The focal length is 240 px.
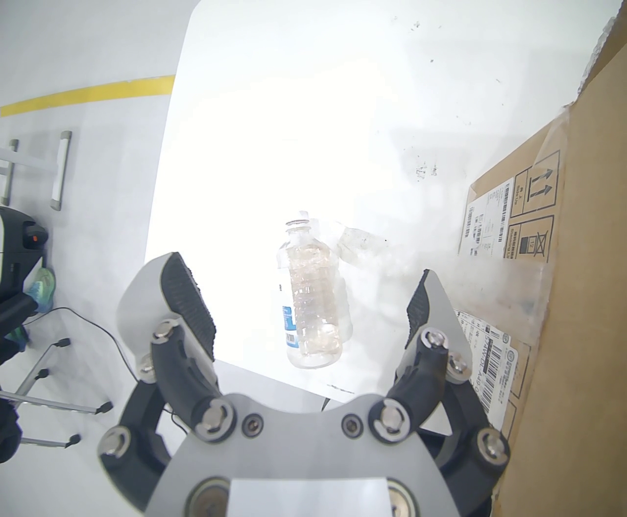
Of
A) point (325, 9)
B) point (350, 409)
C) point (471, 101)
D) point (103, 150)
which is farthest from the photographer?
point (103, 150)

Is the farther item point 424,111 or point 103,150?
point 103,150

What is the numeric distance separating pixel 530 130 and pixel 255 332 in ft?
1.41

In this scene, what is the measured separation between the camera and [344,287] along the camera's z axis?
0.31 metres

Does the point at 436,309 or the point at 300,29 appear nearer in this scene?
the point at 436,309

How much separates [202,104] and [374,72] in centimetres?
26.4

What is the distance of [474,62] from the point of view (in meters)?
0.26

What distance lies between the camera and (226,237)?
13.90 inches

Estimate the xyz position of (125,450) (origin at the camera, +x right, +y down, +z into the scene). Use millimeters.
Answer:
(-51, 53, 60)

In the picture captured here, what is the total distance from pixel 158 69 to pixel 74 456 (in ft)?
7.56

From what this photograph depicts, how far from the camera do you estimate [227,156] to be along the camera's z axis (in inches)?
13.81

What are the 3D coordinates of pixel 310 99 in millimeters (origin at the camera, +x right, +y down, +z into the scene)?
(7, -222, 316)

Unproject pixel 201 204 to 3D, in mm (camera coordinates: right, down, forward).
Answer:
(-163, -89, 364)

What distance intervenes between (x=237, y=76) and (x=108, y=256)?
1.28 metres

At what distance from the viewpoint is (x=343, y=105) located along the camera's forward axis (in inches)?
11.96

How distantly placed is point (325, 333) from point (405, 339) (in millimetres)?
106

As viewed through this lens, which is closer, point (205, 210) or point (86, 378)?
point (205, 210)

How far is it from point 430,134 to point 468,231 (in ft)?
0.42

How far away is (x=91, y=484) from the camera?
48.78 inches

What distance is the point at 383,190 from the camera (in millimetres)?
293

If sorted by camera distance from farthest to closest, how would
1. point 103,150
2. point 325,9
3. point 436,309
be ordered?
point 103,150, point 325,9, point 436,309

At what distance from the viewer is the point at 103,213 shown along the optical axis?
1203 millimetres

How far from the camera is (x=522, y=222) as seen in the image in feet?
0.46
